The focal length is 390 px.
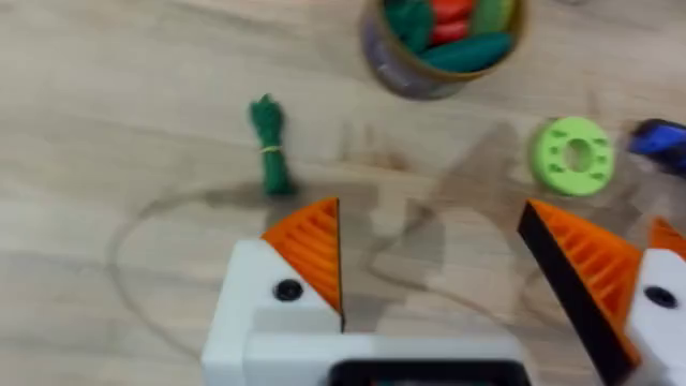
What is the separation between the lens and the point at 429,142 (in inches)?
16.77

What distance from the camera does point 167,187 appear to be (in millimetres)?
385

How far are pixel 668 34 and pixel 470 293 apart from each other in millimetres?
407

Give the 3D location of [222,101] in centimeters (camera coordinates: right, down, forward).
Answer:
(-11.9, -9.7, 39.7)

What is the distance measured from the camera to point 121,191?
1.242 ft

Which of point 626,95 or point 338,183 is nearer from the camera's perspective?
point 338,183

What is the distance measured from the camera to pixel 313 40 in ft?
1.362

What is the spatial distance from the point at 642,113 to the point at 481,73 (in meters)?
0.278

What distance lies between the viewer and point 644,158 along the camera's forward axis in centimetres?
46.4

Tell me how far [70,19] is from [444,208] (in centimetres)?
42.2

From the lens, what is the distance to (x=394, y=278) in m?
0.411

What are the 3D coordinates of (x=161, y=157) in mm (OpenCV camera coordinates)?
(-176, -39, 385)

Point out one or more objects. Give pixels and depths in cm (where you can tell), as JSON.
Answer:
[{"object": "bucket", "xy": [440, 44]}, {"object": "vegetable", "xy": [272, 146], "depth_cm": 38.4}]

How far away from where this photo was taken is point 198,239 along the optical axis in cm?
38.6

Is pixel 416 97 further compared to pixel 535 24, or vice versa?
pixel 535 24

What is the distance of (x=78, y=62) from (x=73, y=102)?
4.0cm

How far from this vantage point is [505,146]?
17.27 inches

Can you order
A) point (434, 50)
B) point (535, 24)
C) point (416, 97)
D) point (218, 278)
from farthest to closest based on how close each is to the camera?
point (535, 24)
point (416, 97)
point (218, 278)
point (434, 50)
